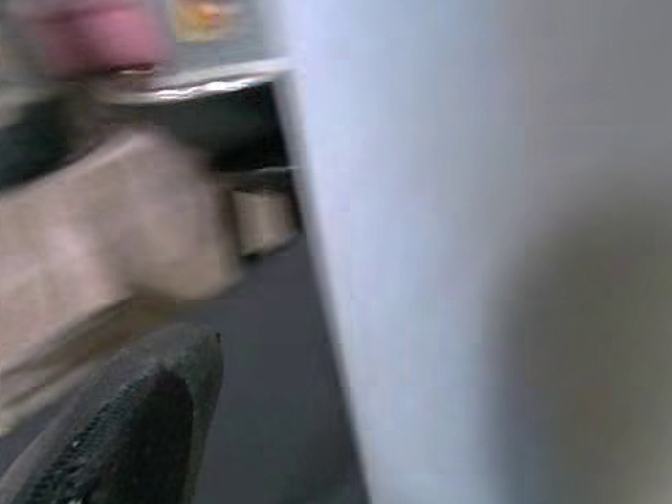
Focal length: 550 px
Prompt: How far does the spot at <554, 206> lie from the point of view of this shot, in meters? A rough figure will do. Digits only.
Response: 0.04

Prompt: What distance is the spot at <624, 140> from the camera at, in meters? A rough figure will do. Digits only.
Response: 0.04

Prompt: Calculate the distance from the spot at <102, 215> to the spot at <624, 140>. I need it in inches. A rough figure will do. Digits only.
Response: 38

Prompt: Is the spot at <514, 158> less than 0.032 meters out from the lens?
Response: No

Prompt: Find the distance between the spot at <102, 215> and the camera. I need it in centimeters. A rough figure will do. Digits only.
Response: 91

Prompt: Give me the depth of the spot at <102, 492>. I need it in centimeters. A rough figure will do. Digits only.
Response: 6

